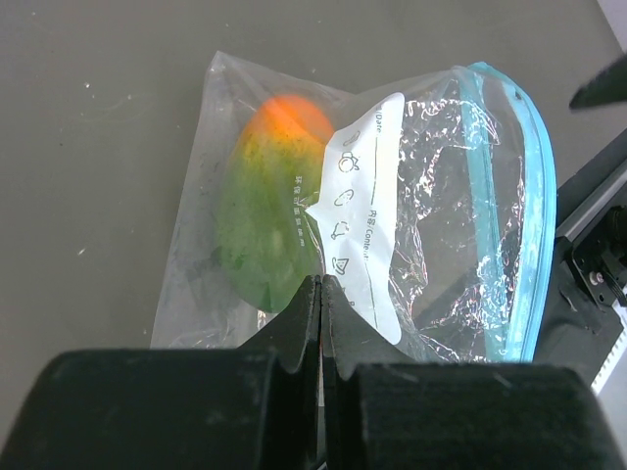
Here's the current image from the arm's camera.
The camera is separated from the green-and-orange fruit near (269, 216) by 18 cm.
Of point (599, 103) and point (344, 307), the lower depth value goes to point (344, 307).
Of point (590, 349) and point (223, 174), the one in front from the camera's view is point (223, 174).
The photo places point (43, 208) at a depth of 19 cm.
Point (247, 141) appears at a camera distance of 20 cm.
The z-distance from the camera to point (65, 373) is 3 cm.
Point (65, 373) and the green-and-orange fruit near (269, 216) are 15 cm apart.
